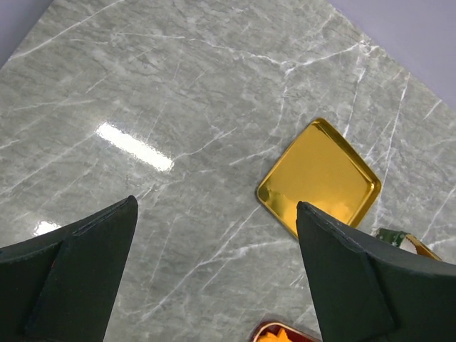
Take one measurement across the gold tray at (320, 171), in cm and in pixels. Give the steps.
Real span ≈ 17.7 cm
Edge pixels: (284, 152), (357, 224)
Span in pixels = √((357 - 284)² + (224 - 152)²) = 103 px
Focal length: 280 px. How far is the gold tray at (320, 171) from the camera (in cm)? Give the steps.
Distance from the camera = focal length · real span / span in pixels = 280 · 17.7 / 103 = 48.1 cm
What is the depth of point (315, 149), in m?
0.46
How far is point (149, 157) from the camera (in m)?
0.38
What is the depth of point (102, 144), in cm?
36.7
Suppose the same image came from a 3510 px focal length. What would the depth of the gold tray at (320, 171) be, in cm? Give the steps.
Distance from the camera = focal length · real span / span in pixels = 3510 · 17.7 / 103 = 603.2 cm
